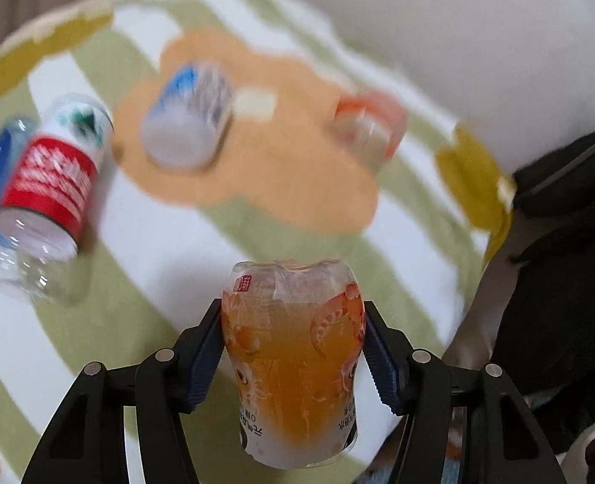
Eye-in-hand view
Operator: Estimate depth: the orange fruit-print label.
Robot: 83 millimeters
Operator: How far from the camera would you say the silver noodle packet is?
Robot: not in view
